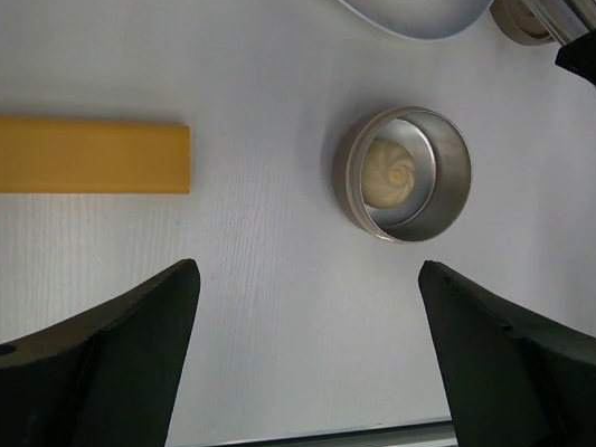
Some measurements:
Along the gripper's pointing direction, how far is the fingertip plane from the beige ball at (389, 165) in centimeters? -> approx. 18.1 centimetres
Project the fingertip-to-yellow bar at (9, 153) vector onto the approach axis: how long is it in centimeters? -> approx. 12.7 centimetres
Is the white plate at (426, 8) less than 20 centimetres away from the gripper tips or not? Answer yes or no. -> no
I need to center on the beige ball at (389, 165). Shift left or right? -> right
